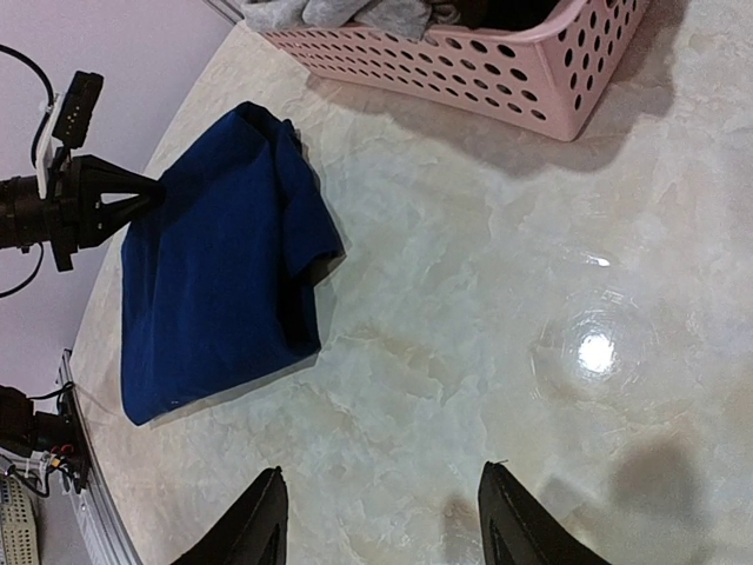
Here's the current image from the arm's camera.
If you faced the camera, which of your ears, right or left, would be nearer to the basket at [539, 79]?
Left
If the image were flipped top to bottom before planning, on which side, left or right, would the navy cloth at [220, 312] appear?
Left
